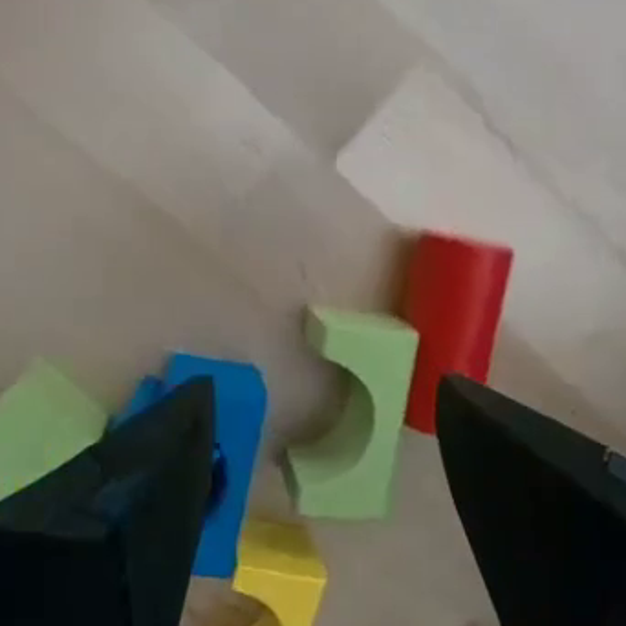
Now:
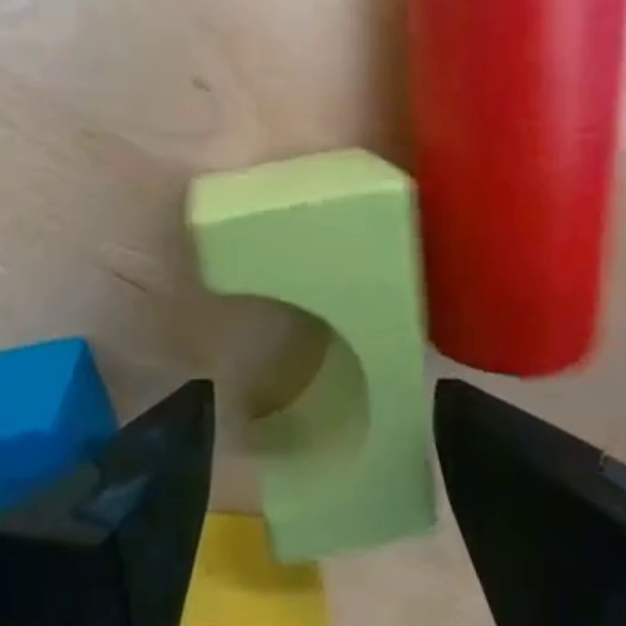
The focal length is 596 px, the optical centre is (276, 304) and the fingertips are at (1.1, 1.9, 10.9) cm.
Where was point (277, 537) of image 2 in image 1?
[300, 502]
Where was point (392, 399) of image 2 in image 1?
[383, 435]
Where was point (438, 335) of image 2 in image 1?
[412, 413]
